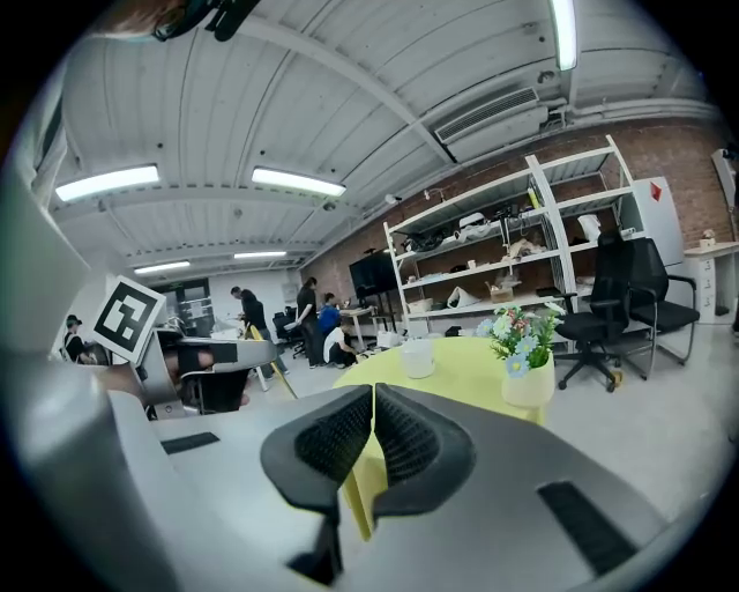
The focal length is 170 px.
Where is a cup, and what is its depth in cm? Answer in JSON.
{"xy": [416, 356], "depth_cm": 48.7}
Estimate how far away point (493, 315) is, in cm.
230.6
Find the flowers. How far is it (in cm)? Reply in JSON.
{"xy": [524, 347], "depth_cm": 23.8}
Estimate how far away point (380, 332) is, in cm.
269.3
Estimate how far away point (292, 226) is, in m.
3.883
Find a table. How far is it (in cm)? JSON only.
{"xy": [461, 376], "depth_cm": 45.0}
